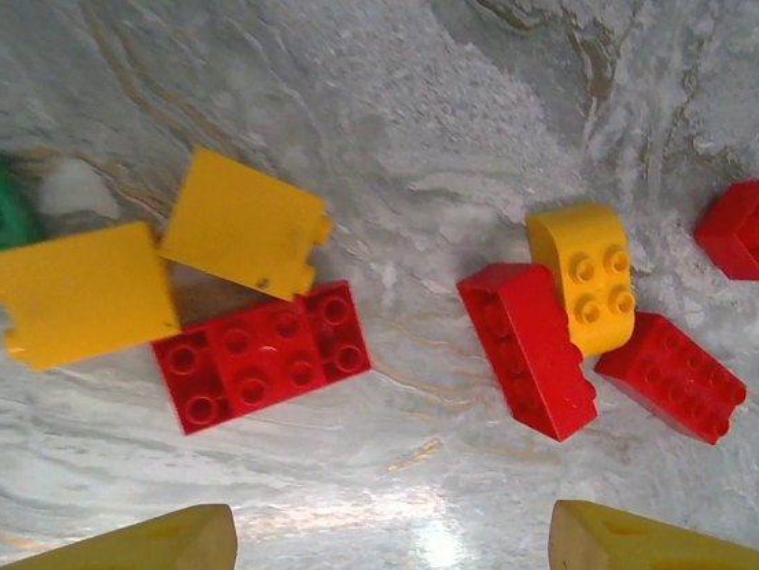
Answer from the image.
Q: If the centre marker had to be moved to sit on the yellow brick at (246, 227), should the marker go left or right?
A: left
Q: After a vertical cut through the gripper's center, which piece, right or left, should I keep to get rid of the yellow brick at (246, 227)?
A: right
